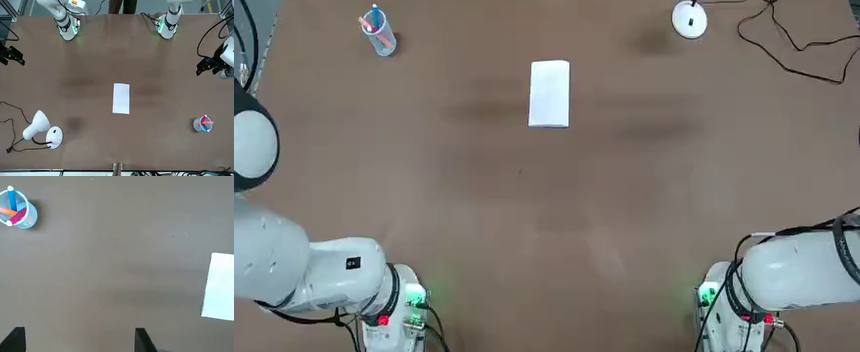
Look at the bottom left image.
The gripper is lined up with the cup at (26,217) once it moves 16.7 cm to the left and 14.4 cm up.
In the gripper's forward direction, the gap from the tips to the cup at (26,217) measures 34.7 cm.
